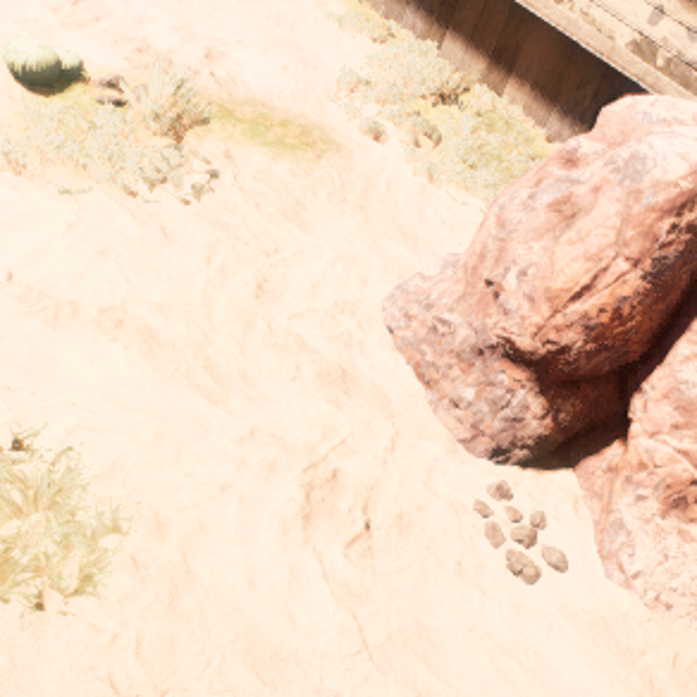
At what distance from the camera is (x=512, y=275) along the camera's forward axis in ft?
11.9

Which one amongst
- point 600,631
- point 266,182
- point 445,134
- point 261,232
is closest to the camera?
point 600,631

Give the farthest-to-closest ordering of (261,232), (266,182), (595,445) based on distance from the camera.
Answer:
(266,182) > (261,232) > (595,445)

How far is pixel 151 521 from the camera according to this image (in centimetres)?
294

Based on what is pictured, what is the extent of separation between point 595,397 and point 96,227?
8.87 ft

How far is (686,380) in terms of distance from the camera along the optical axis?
342 cm

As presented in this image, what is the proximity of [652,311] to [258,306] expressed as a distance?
6.51ft

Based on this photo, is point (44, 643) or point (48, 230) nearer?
point (44, 643)

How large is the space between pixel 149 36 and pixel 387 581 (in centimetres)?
470

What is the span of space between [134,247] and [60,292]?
0.54m

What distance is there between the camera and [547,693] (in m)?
2.84

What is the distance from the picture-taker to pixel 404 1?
798 centimetres

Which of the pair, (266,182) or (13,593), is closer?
(13,593)

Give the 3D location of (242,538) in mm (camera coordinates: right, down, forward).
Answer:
(-396, 747, 3004)

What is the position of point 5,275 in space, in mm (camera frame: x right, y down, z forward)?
(-1522, -315, 3701)

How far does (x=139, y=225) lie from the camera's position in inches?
169

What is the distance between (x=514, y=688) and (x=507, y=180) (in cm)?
432

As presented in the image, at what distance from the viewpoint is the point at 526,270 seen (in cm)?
358

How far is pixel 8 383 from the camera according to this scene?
326 centimetres

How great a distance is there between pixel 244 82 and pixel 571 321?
11.9 feet

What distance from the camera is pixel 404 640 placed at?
9.38 feet

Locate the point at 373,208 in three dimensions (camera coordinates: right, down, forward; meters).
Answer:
(0.20, -0.93, 5.23)

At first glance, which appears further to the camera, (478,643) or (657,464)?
(657,464)
